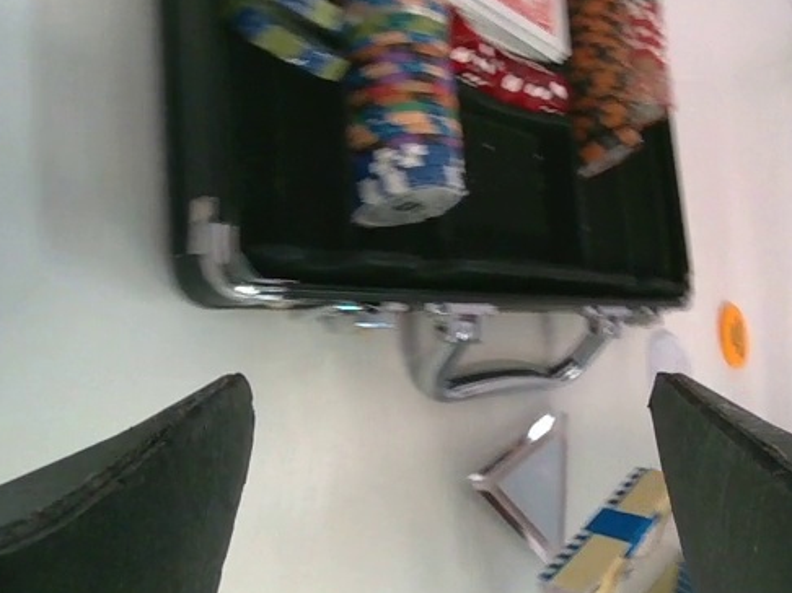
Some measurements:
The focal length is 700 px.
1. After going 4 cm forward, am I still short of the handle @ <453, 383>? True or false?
true
